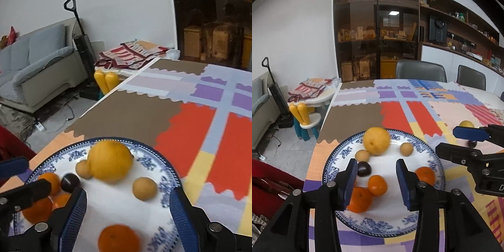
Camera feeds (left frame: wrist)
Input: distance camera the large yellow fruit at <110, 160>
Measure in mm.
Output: 200 millimeters
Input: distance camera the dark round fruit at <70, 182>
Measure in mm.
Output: 214 millimeters
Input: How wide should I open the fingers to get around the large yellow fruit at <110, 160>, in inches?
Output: 2.1 inches
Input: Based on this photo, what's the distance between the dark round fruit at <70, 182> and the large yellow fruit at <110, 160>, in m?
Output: 0.060 meters
